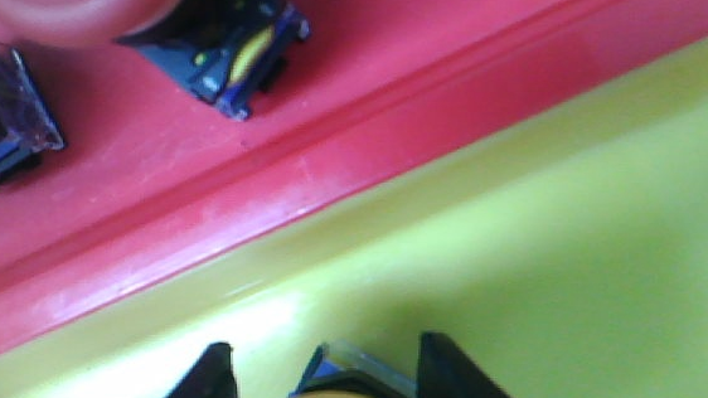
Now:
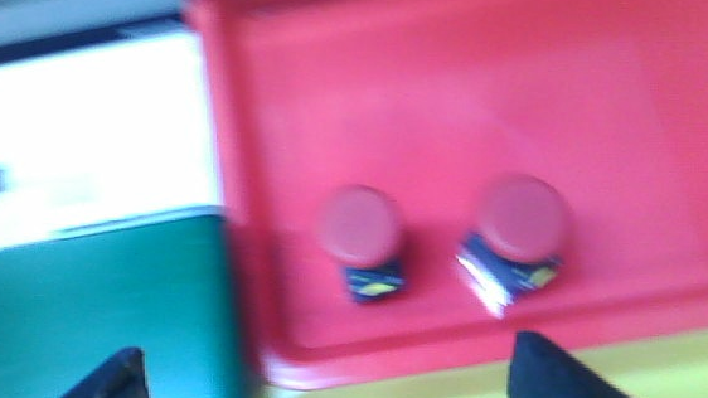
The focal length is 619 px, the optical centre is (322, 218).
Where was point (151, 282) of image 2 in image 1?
out of view
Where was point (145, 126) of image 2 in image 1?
out of view
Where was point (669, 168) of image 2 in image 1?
out of view
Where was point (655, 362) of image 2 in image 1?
[544, 154]
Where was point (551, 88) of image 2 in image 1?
out of view
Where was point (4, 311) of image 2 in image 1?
out of view
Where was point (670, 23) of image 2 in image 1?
out of view
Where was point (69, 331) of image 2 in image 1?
out of view
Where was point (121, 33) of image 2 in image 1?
out of view
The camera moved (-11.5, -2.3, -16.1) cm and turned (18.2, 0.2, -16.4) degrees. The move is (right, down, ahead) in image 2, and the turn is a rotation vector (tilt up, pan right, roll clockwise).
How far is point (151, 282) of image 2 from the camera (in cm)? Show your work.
Match in image 1: out of view, so can't triangulate
Estimated depth ≈ 28.2 cm
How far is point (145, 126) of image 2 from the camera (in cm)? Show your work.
Match in image 1: out of view, so can't triangulate
Estimated depth ≈ 39.0 cm
